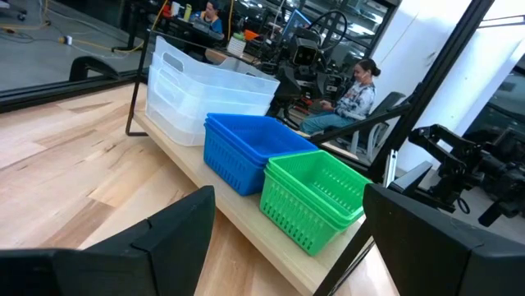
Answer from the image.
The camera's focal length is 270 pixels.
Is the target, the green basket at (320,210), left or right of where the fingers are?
right
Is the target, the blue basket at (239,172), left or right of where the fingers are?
left
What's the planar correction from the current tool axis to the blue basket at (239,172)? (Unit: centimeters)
left: 4.4 cm, down: 8.9 cm
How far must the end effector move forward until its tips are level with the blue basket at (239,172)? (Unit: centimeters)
21.9 cm
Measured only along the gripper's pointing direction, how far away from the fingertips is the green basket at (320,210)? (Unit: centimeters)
14.1 cm
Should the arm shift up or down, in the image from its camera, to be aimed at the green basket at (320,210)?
down
